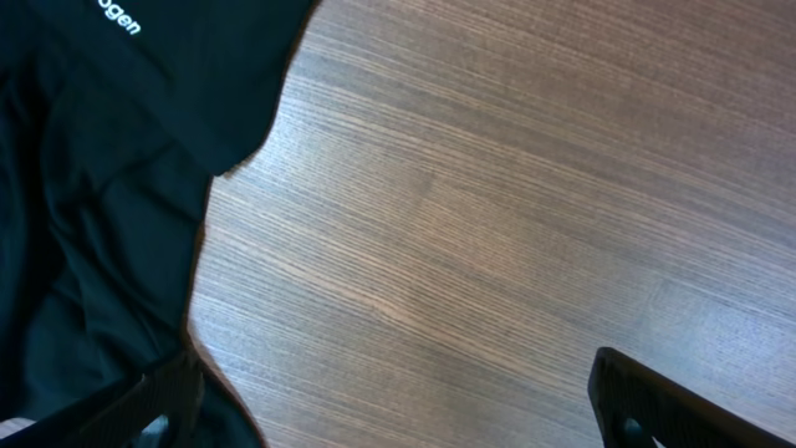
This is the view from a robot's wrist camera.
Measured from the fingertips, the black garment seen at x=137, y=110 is 0.243 m away.
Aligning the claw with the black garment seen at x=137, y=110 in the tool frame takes 0.160 m to the left and 0.027 m up.
